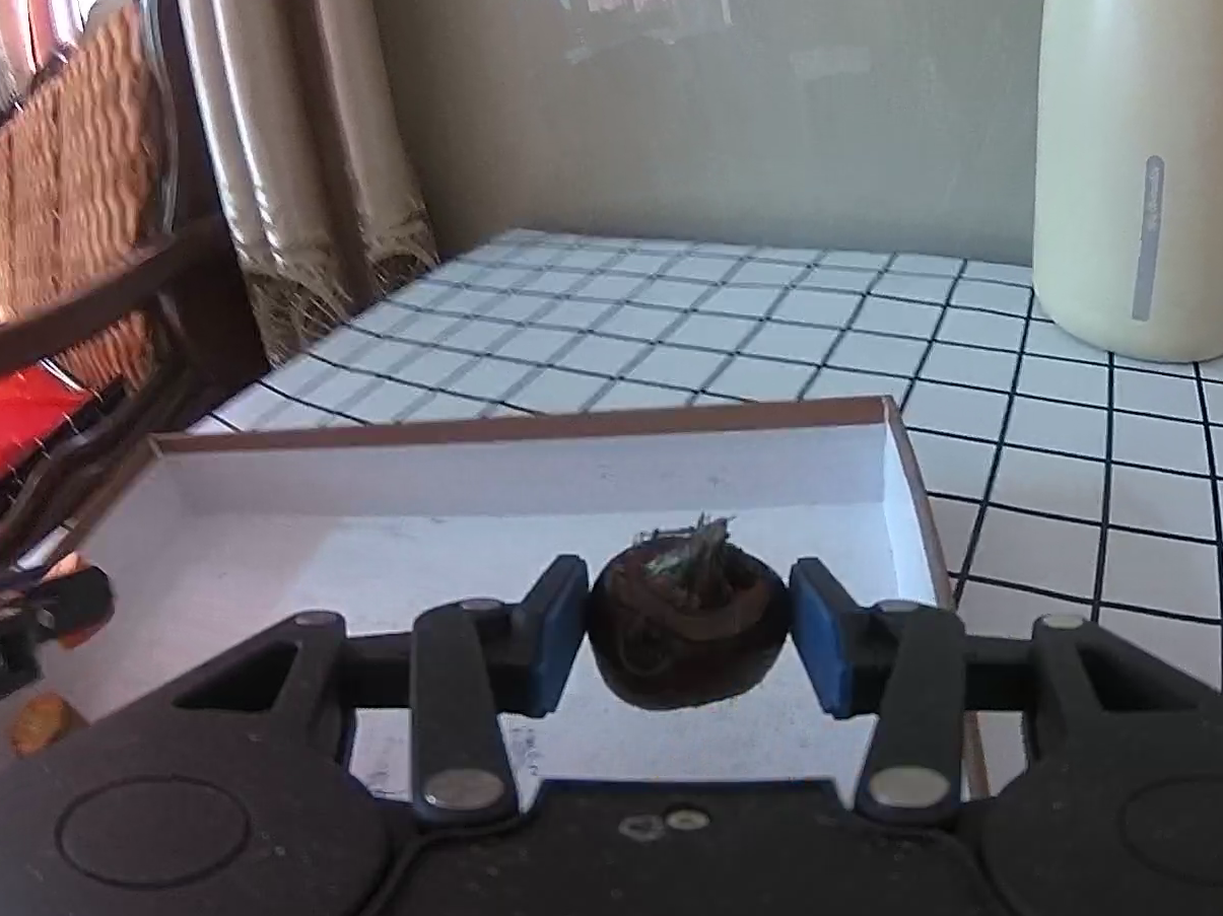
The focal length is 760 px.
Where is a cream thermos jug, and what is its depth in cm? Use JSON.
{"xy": [1160, 112], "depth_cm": 27.0}
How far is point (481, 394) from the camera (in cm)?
38.8
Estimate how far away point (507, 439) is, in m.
0.275
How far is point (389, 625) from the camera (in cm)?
24.4
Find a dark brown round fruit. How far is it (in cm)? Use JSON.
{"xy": [690, 634], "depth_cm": 11.7}
